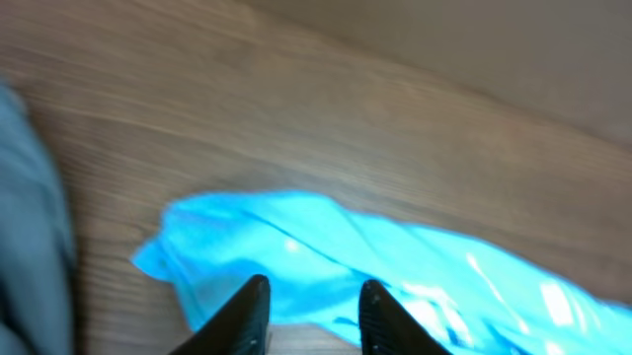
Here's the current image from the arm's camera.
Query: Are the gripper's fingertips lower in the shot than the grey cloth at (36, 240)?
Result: Yes
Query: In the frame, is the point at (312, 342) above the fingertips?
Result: No
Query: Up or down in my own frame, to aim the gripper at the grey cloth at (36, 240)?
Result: Down
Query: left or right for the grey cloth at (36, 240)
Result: Left
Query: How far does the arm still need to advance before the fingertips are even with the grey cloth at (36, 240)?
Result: 3.5 in
